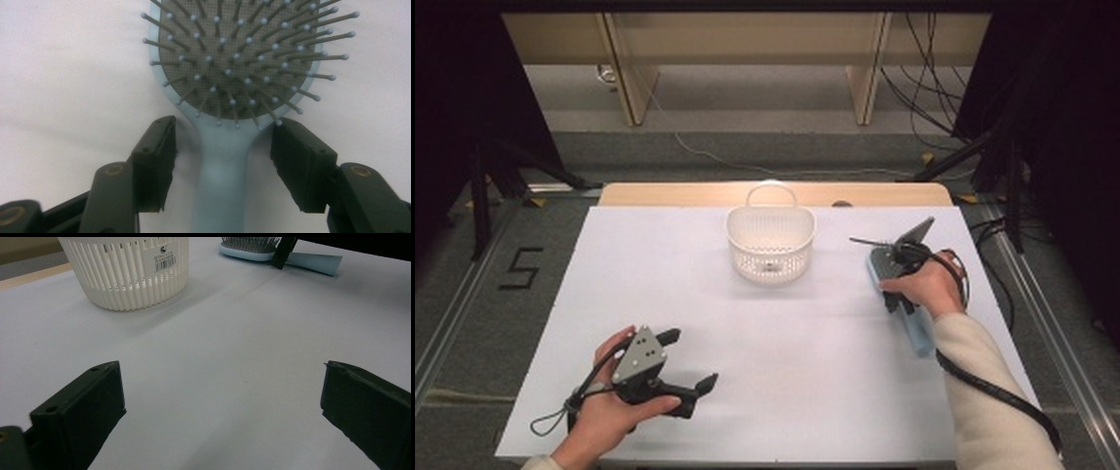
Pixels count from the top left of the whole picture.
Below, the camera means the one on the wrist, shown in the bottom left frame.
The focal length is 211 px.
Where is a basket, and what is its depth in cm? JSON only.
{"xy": [131, 270], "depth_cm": 23.5}
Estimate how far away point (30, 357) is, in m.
0.210
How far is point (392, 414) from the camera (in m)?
0.062
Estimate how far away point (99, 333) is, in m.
0.240
